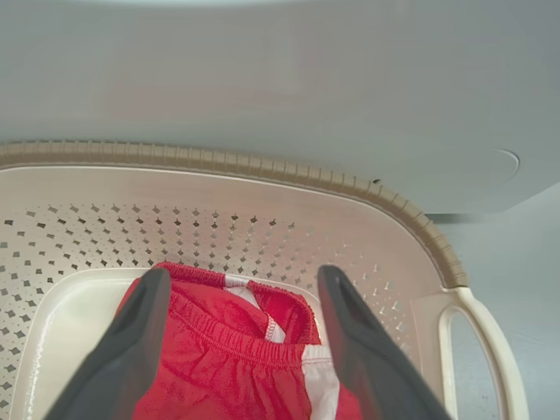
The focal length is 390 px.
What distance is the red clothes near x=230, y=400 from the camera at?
8.7 inches

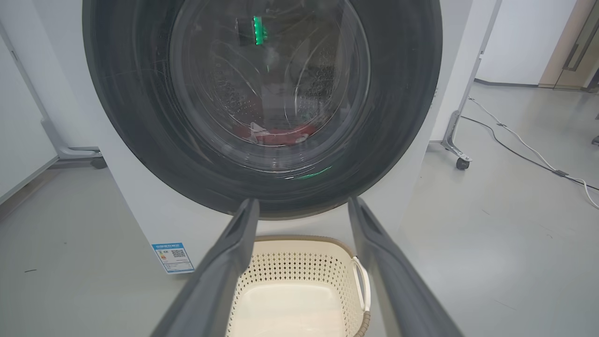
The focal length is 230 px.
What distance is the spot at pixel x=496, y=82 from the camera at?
95.5 inches

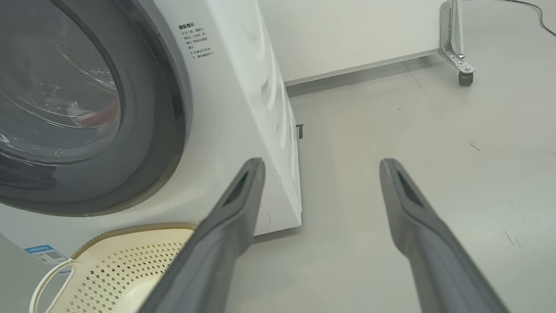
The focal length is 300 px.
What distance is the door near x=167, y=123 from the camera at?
15.5 inches

